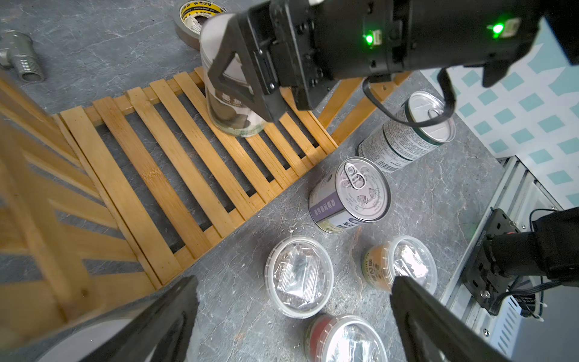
Moving straight along its axis, the tool tip reaches the level of the tape roll after 36.1 centimetres.
The end effector points straight at the tape roll after shifting 17.1 centimetres to the left and 16.4 centimetres up.
Ignoring sideways offset, the white-lidded jar located at 298,264 is ahead of the fingertips along the gripper's pointing direction by 8.0 centimetres.
